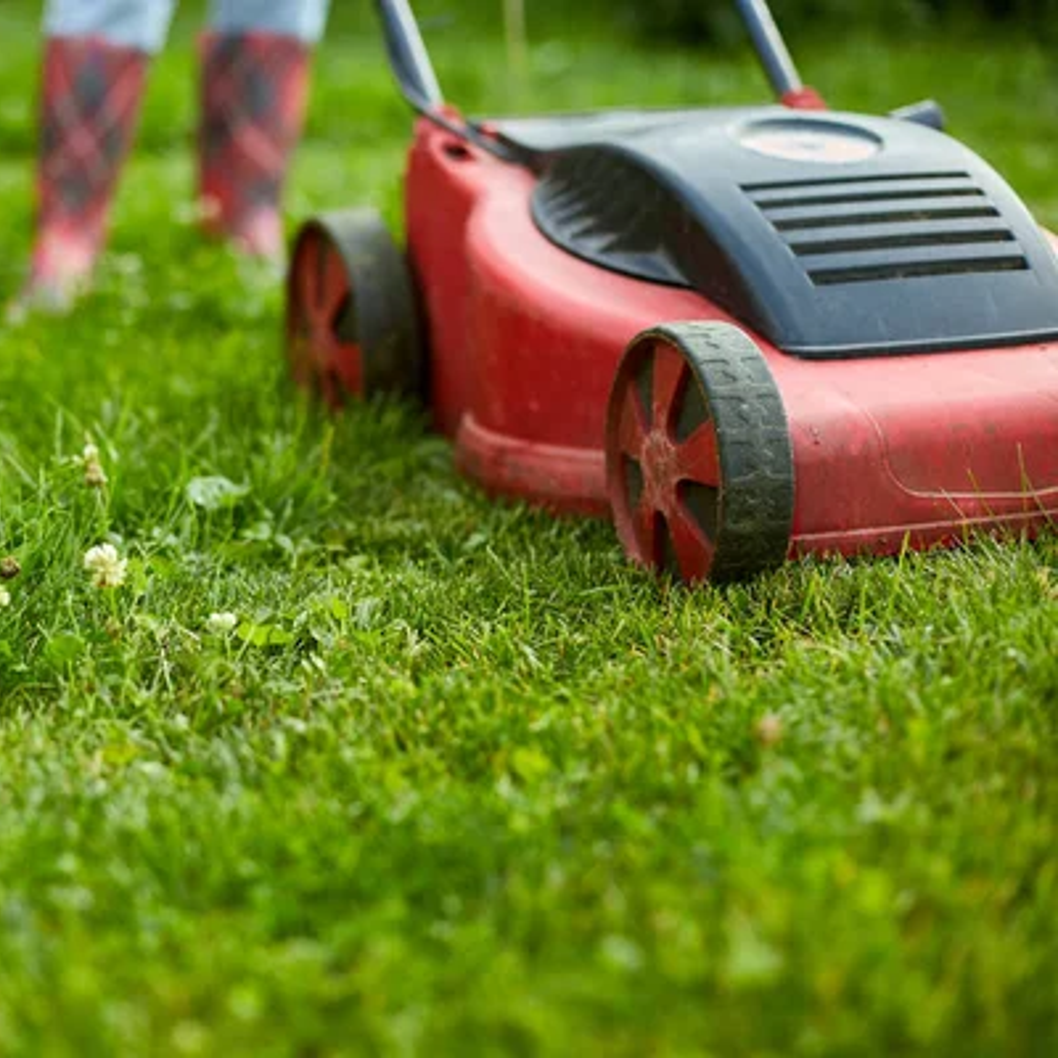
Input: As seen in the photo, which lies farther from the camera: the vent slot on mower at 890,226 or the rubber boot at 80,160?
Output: The rubber boot.
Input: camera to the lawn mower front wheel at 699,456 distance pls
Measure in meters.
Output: 1.80 m.
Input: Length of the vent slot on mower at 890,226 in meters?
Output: 0.17 m.
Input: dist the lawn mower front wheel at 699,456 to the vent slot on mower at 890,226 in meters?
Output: 0.24 m.
